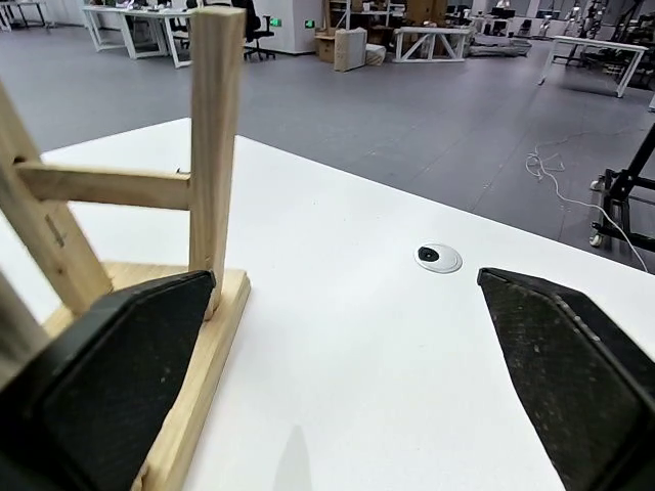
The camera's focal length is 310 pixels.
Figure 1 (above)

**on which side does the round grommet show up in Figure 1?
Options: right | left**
right

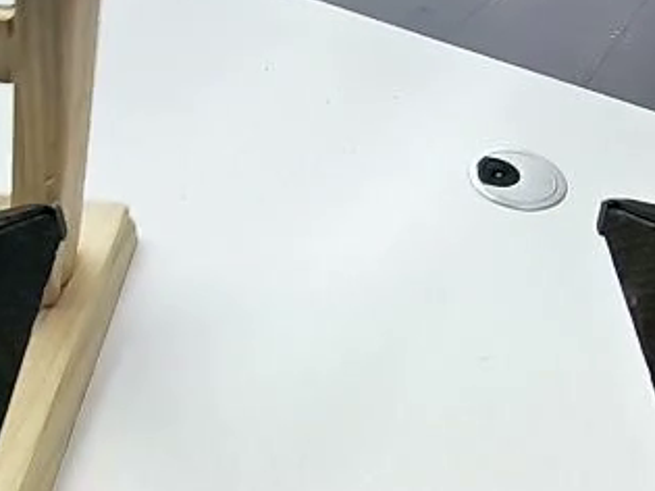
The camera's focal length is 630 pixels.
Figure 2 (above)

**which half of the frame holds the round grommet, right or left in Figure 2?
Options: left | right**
right

